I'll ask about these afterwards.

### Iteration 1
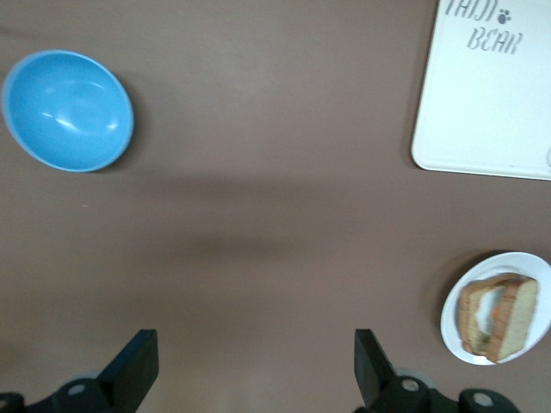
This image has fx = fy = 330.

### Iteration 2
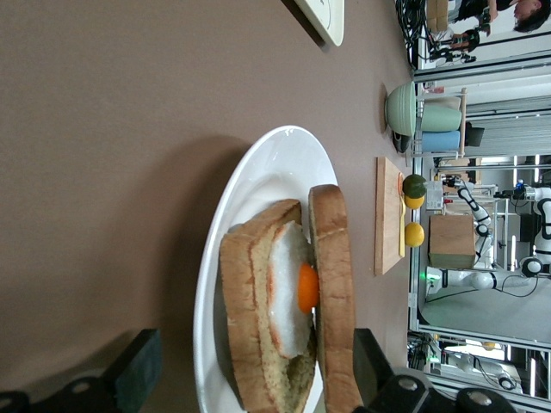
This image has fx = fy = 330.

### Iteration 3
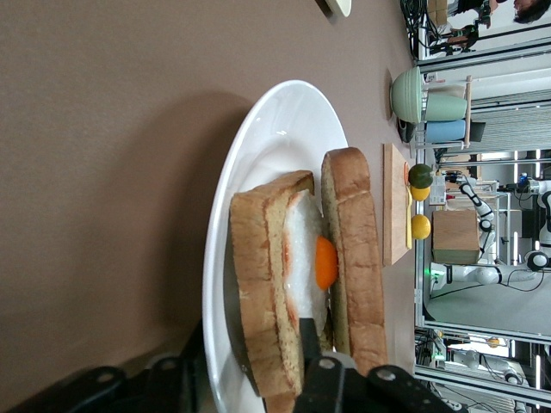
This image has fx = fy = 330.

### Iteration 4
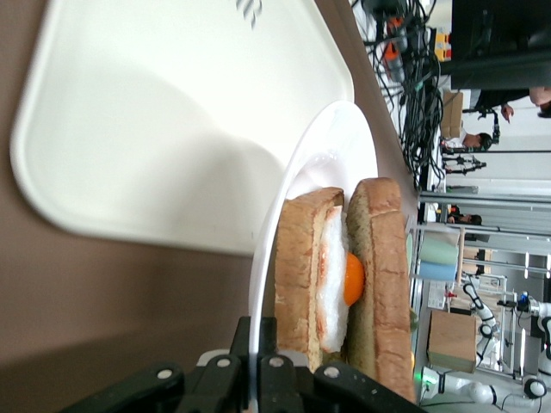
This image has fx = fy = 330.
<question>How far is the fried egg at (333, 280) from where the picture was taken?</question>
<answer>18 centimeters</answer>
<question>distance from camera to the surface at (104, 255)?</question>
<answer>17 centimeters</answer>
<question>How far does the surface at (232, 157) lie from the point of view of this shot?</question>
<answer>25 centimeters</answer>
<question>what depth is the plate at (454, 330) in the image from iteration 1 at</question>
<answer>59 centimeters</answer>
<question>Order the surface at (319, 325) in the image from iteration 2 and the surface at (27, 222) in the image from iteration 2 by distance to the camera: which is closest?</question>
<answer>the surface at (27, 222) in the image from iteration 2</answer>
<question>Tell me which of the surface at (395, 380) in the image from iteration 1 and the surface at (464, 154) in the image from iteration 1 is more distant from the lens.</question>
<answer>the surface at (464, 154) in the image from iteration 1</answer>
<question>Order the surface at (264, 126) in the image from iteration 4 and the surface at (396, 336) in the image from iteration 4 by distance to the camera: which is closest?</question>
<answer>the surface at (396, 336) in the image from iteration 4</answer>
